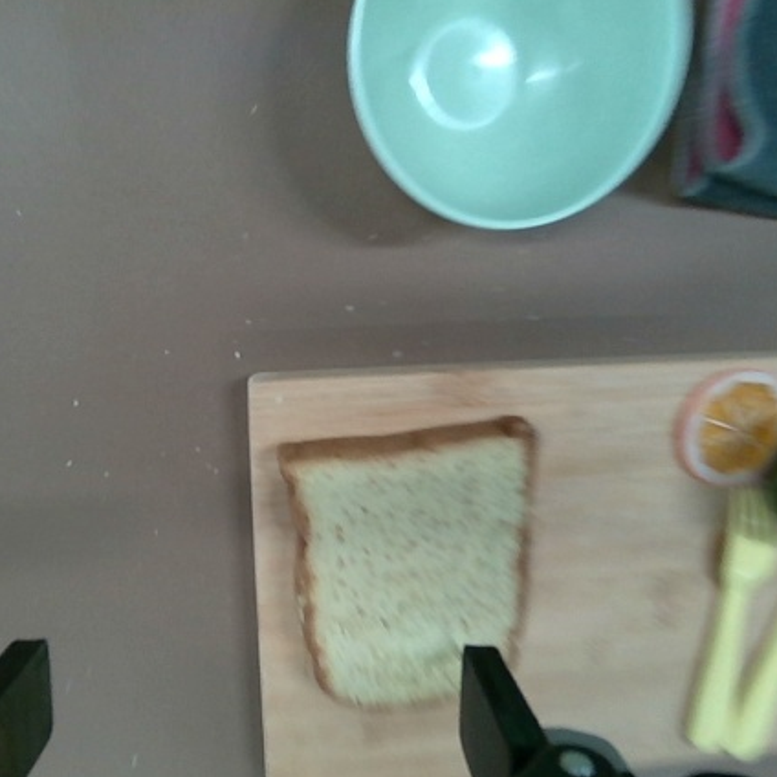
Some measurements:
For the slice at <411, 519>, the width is eleven centimetres.
